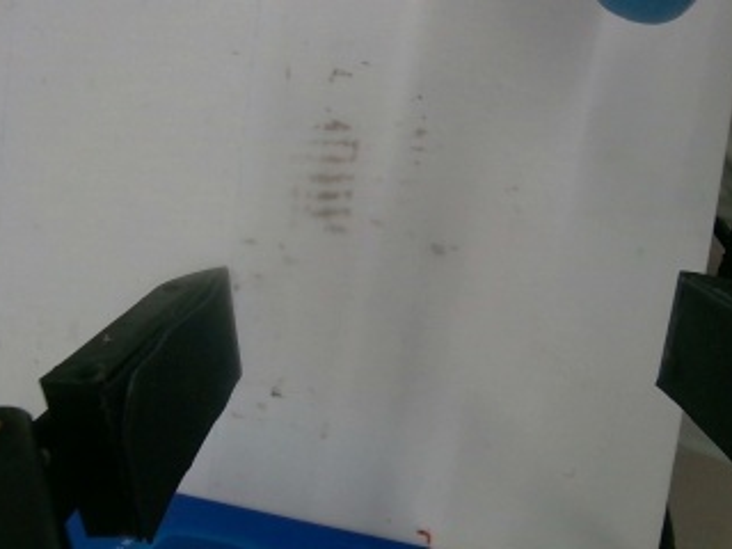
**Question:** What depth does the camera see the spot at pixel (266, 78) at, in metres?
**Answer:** 0.330 metres

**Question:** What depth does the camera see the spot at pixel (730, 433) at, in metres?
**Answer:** 0.074 metres

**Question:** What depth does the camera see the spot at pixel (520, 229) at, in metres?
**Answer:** 0.304 metres

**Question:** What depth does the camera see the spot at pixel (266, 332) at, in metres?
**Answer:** 0.336 metres

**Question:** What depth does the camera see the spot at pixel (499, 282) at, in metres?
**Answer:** 0.307 metres

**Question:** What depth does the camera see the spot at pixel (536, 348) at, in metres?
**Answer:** 0.304 metres

